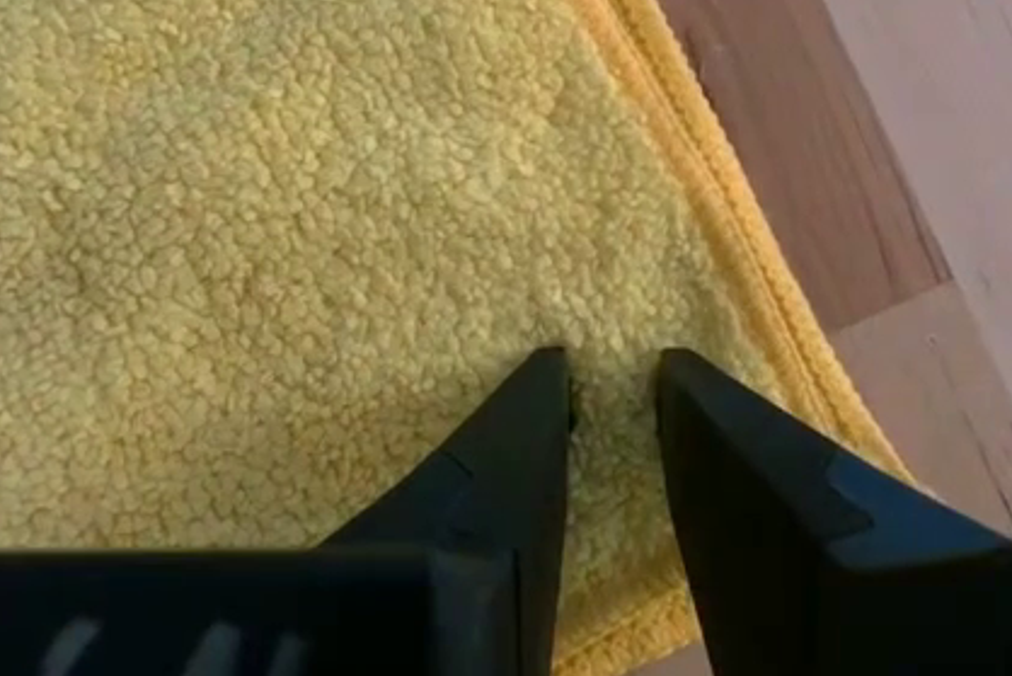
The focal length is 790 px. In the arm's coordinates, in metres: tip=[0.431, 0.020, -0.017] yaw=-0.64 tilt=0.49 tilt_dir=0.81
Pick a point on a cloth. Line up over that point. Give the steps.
Cloth: at (243, 139)
Spot straight below the gripper: (616, 383)
Gap right in the image ~ -0.050 m
Gap up in the image ~ 0.031 m
Image right, in the arm's axes = (cos(yaw), sin(yaw)) = (cos(-0.64), sin(-0.64)) = (0.802, -0.597)
Image up, in the arm's axes = (-sin(yaw), cos(yaw)) = (0.597, 0.802)
Move = gap right * image right + gap up * image up = -0.050 * (0.802, -0.597) + 0.031 * (0.597, 0.802) = (-0.022, 0.055) m
Target = tip + move = (0.431, 0.020) + (-0.022, 0.055) = (0.409, 0.075) m
Length of the move = sqrt((-0.022)**2 + 0.055**2) = 0.059 m
Already lined up (within 0.02 m)? 0.059 >= 0.02, so no
